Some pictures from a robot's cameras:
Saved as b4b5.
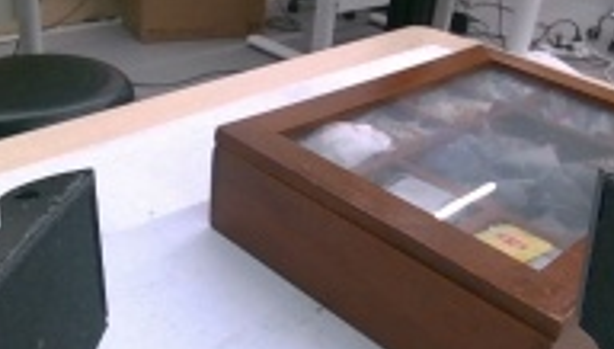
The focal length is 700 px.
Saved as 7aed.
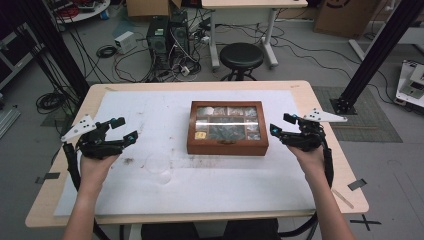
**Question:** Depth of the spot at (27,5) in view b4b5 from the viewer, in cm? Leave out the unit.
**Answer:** 181

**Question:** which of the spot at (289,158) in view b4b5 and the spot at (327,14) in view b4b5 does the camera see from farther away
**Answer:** spot at (327,14) in view b4b5

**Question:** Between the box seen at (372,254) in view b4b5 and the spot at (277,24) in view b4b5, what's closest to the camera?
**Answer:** box seen at (372,254) in view b4b5

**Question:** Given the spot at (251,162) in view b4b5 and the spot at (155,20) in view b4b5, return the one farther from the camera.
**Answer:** spot at (155,20) in view b4b5

